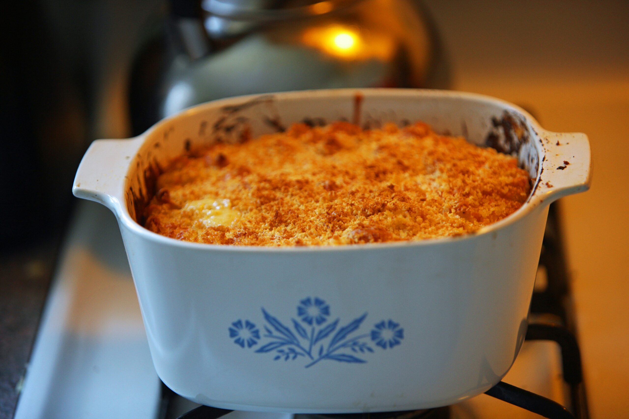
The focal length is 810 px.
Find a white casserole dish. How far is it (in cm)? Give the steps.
Location: (337, 289)
Endpoints: (133, 277), (537, 259)
Size in the image = sqrt((537 - 133)^2 + (277 - 259)^2) = 404 px
Physical size ≈ 17.9 cm
Depth = focal length * physical size / size in the image = 810 * 17.9 / 404 = 35.9 cm
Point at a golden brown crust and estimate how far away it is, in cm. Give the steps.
Location: (337, 188)
Endpoints: (155, 197), (526, 178)
Size in the image = sqrt((526 - 155)^2 + (197 - 178)^2) = 371 px
Physical size ≈ 19.4 cm
Depth = focal length * physical size / size in the image = 810 * 19.4 / 371 = 42.4 cm
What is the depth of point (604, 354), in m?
0.457
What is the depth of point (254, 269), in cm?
33.4
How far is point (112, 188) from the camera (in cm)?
38.1
